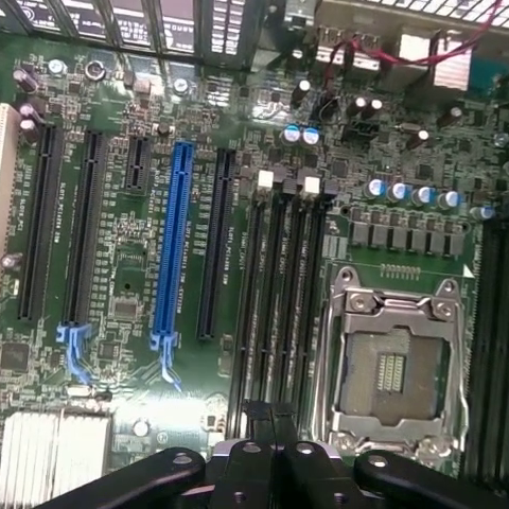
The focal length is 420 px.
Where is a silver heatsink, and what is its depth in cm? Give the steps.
Location: (54, 453)
Opposite edges: (1, 459), (104, 466)
Apparent span = sqrt((104 - 1)^2 + (466 - 459)^2) = 103 px
Real span: about 4.5 cm
Distance = focal length * real span / apparent span = 420 * 4.5 / 103 = 18.3 cm
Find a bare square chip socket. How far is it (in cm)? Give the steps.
Location: (389, 387)
Opposite edges: (318, 357), (463, 374)
Apparent span = sqrt((463 - 318)^2 + (374 - 357)^2) = 146 px
Real span: about 7.8 cm
Distance = focal length * real span / apparent span = 420 * 7.8 / 146 = 22.4 cm
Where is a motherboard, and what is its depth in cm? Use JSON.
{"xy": [210, 241], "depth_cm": 20.2}
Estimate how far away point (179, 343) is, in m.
0.201
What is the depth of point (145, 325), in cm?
19.9
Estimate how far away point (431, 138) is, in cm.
21.8
